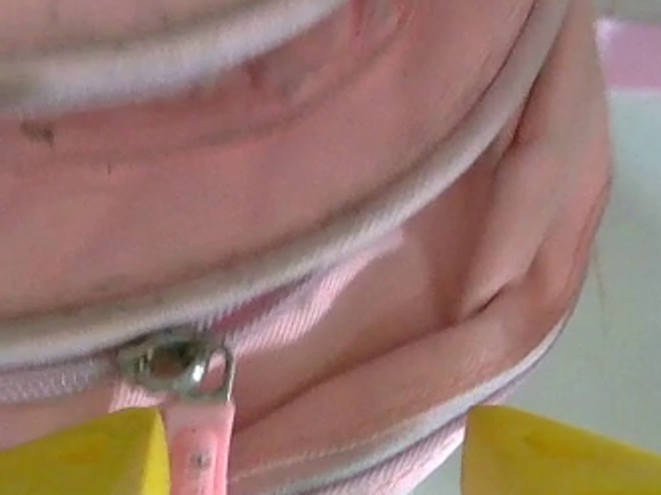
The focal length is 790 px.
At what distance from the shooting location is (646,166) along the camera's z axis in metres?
0.267

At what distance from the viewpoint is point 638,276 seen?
262 mm

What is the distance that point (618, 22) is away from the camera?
27.0cm

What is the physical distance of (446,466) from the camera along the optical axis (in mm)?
238

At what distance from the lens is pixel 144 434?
0.087m

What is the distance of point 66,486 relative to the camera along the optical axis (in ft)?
0.243

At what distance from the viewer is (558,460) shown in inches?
3.17

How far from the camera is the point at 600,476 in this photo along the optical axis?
0.251ft
